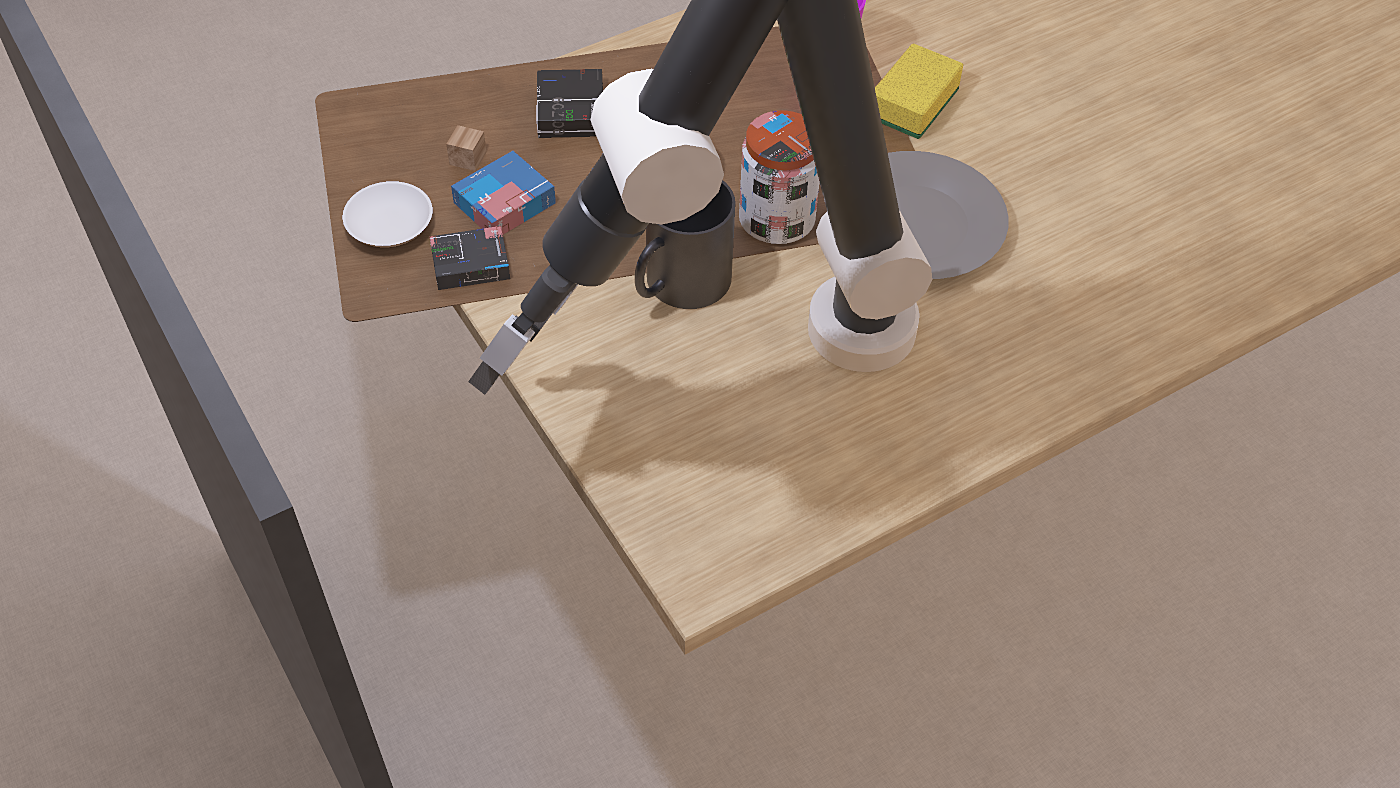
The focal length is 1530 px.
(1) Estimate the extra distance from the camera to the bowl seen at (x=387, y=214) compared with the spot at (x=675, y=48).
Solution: 0.47 m.
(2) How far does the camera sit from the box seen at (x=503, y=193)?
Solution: 1.61 m.
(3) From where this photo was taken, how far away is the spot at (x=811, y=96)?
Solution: 1.23 m.
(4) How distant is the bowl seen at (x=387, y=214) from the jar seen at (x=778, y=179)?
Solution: 0.42 m.
